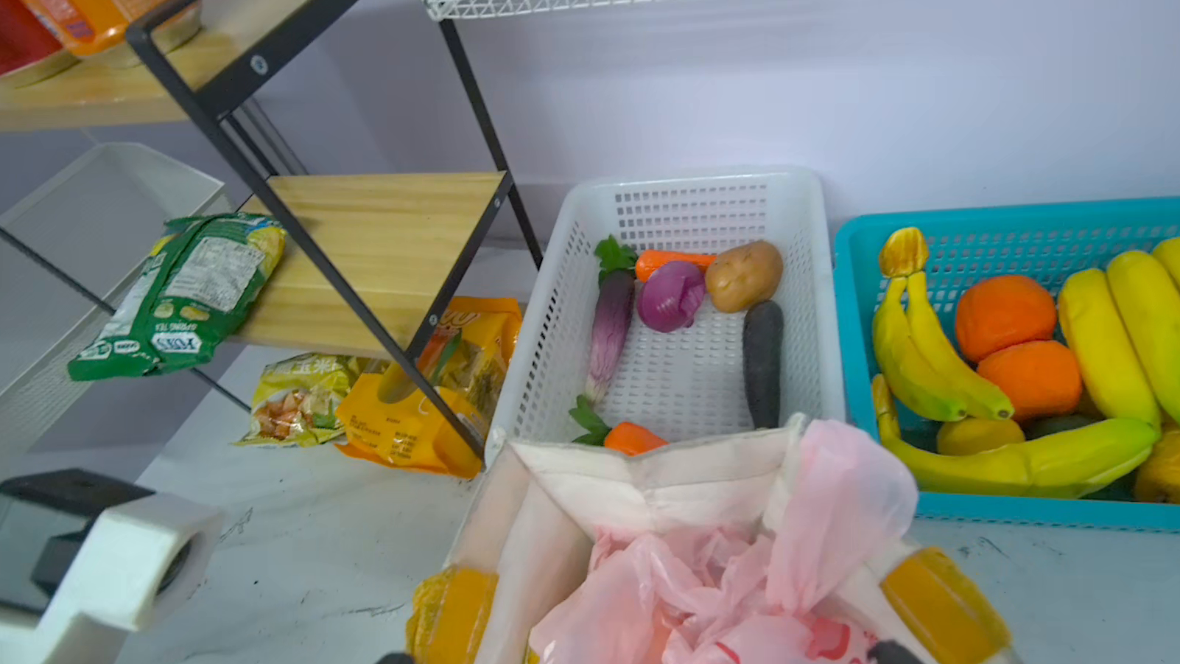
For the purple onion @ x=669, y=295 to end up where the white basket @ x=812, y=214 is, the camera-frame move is 13.0cm right, 6.5cm up and 3.0cm back.
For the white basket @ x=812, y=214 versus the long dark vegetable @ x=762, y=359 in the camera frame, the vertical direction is up.
